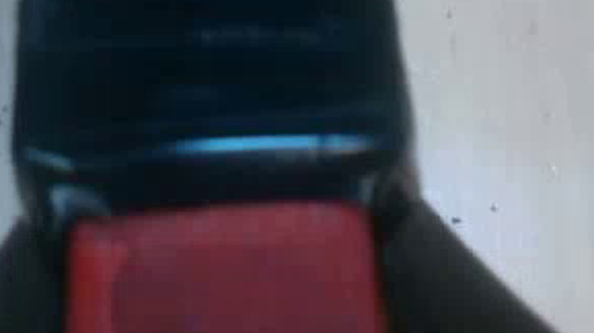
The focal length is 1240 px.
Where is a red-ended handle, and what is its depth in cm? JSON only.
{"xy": [229, 323], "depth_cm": 8.6}
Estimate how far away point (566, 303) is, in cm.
26.1
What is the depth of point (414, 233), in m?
0.101
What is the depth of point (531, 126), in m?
0.273
